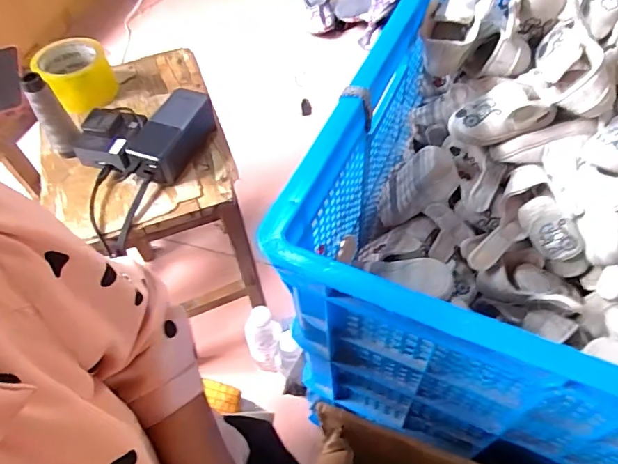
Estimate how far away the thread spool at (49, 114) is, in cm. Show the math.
Edge pixels: (29, 71), (74, 157)
True span ≈ 12.0 cm
Span in pixels = √((74 - 29)² + (157 - 71)²) = 97 px
Focal length ≈ 480 px
Depth = focal length · true span / span in pixels = 480 · 12.0 / 97 = 59.4 cm
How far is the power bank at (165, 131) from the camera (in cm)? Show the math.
Edge pixels: (206, 94), (143, 172)
True span ≈ 12.8 cm
Span in pixels = √((206 - 143)² + (172 - 94)²) = 100 px
Depth = focal length · true span / span in pixels = 480 · 12.8 / 100 = 61.4 cm
